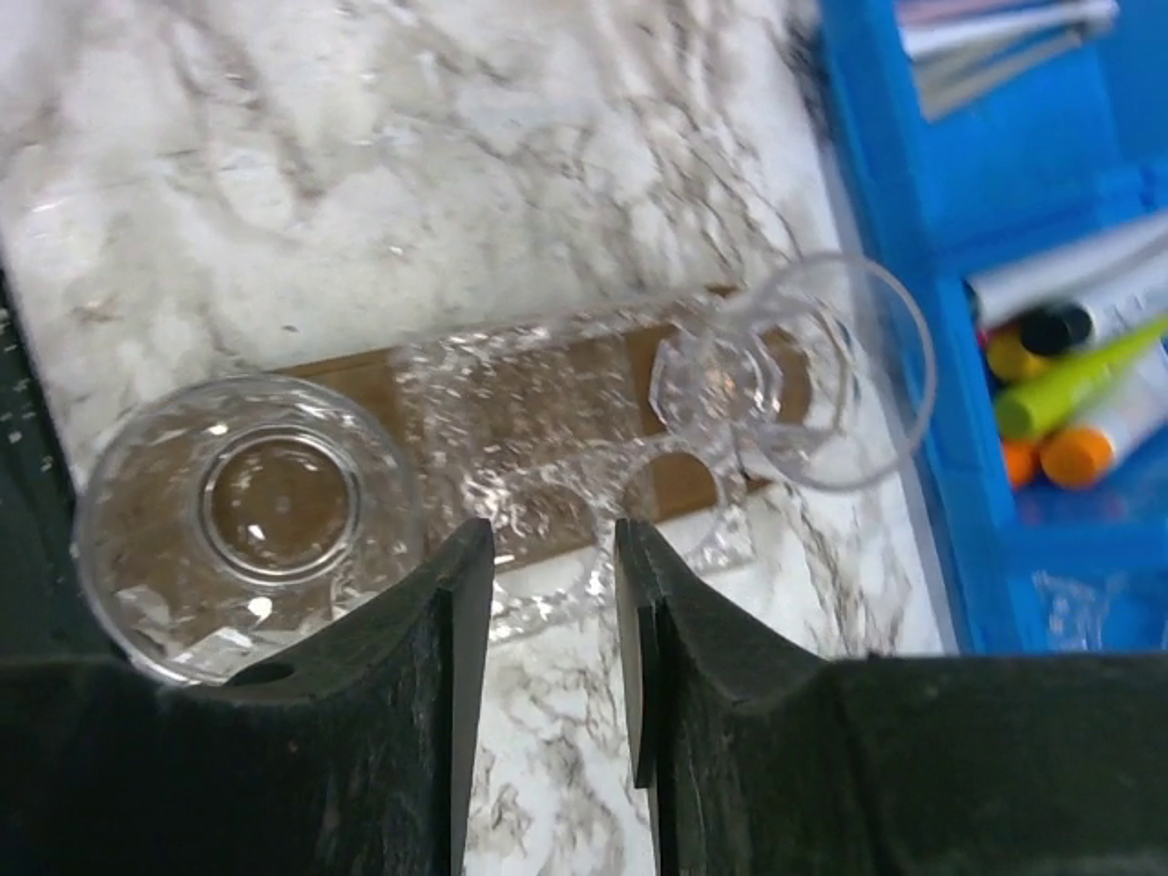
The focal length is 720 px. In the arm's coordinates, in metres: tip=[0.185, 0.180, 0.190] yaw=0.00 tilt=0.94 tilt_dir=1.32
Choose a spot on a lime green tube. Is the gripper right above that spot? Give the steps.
Lime green tube: pixel (1041, 402)
Where the gripper would land: (436, 490)
Offset right in the image ≈ 0.310 m
Offset up in the image ≈ 0.043 m
Image right, in the arm's axes = (cos(yaw), sin(yaw)) = (cos(0.00), sin(0.00)) = (1.000, 0.000)
Image up, in the arm's axes = (-sin(yaw), cos(yaw)) = (0.000, 1.000)
Move = offset right × image right + offset up × image up = 0.310 × (1.000, 0.000) + 0.043 × (0.000, 1.000) = (0.310, 0.043) m
Target = tip + move = (0.185, 0.180) + (0.310, 0.043) = (0.495, 0.223) m
Length of the move = √(0.310² + 0.043²) = 0.313 m
Lined up (within 0.02 m)? 0.313 ≥ 0.02, so no
